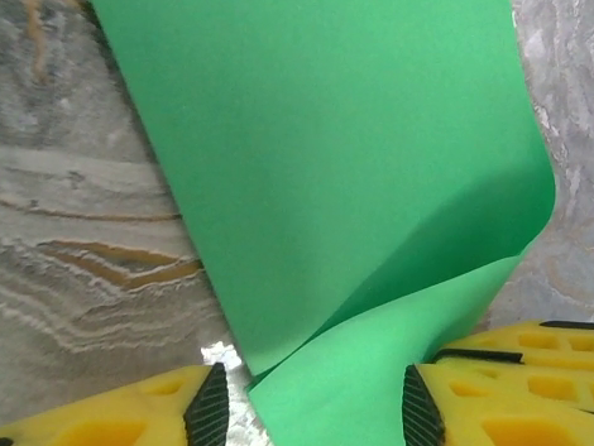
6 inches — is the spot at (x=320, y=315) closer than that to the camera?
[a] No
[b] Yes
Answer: b
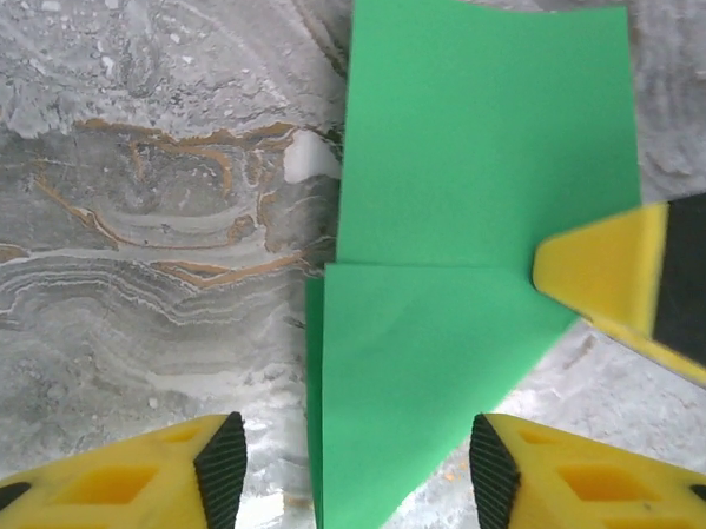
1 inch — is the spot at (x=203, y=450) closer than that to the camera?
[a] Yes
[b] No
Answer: b
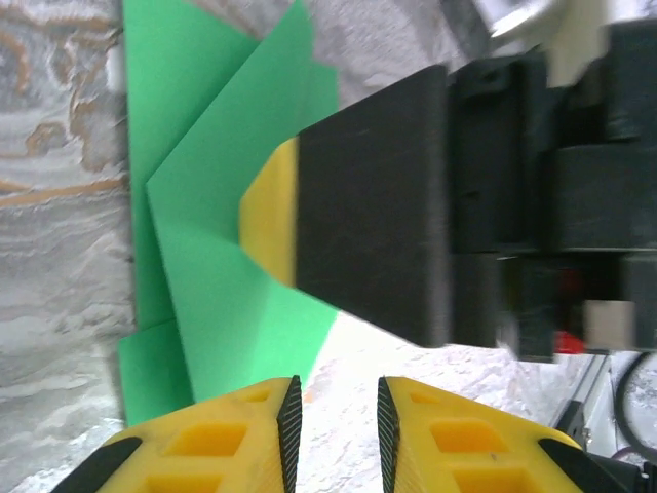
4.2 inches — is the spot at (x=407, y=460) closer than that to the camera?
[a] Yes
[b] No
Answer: a
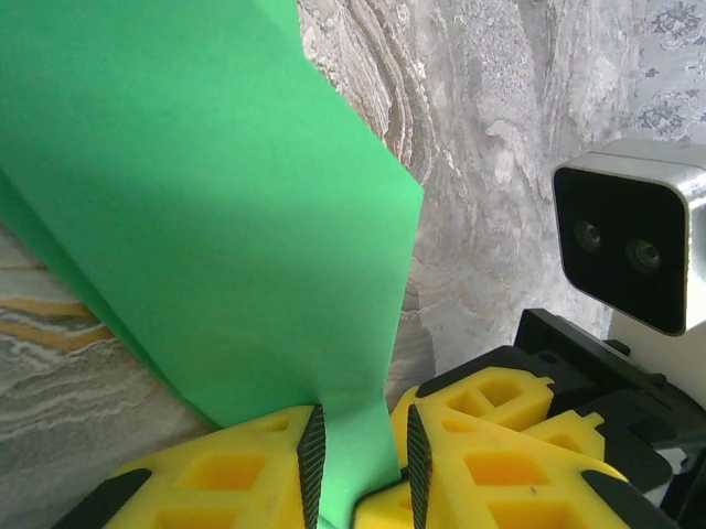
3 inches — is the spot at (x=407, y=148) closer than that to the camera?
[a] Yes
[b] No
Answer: b
